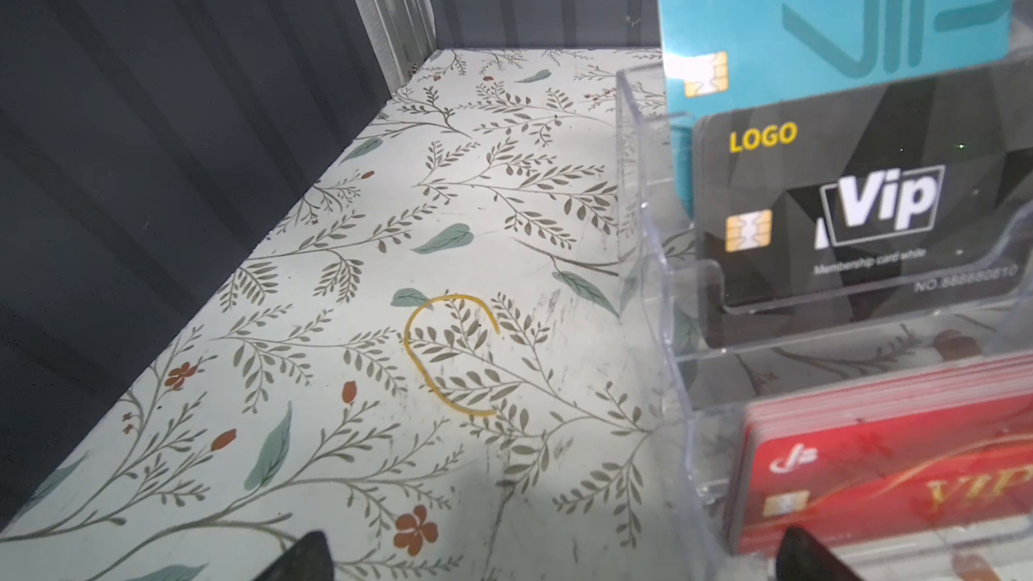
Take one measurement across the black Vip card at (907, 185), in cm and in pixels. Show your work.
True size ≈ 5.6 cm
Edge pixels: (888, 85), (931, 305)
Size in pixels = √((931 - 888)² + (305 - 85)²) = 224 px
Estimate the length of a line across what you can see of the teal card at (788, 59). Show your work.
True size ≈ 8.4 cm
Edge pixels: (667, 83), (1009, 17)
Size in pixels = √((1009 - 667)² + (83 - 17)²) = 348 px
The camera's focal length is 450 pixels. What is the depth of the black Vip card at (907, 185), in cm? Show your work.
Distance = focal length × true size / size in pixels = 450 × 5.6 / 224 = 11.2 cm
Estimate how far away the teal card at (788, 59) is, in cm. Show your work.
Distance = focal length × true size / size in pixels = 450 × 8.4 / 348 = 10.9 cm
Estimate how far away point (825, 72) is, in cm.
11.0
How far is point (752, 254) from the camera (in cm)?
11.1
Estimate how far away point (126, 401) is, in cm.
19.6
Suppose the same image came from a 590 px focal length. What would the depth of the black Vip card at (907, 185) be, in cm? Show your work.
Distance = focal length × true size / size in pixels = 590 × 5.6 / 224 = 14.8 cm
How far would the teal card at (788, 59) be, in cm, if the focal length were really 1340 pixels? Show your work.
Distance = focal length × true size / size in pixels = 1340 × 8.4 / 348 = 32.3 cm
